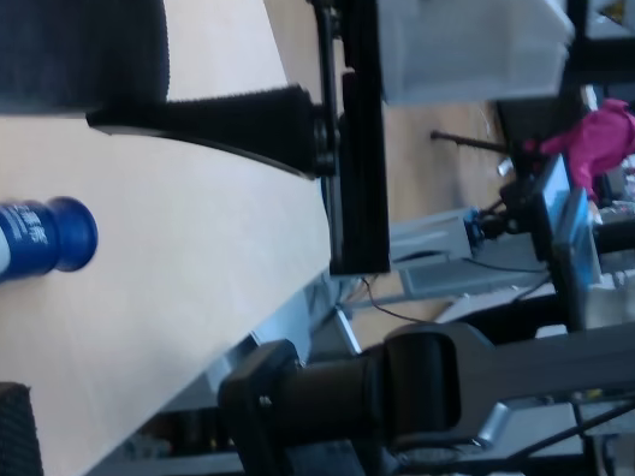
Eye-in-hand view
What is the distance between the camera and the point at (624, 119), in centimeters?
396.5 cm
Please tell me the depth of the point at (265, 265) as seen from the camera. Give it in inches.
29.1 in
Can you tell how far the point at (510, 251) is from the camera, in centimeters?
131.5 cm
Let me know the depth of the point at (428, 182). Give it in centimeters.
382.3 cm
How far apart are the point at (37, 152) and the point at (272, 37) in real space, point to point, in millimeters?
422 mm
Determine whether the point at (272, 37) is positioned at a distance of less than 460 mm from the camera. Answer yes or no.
no
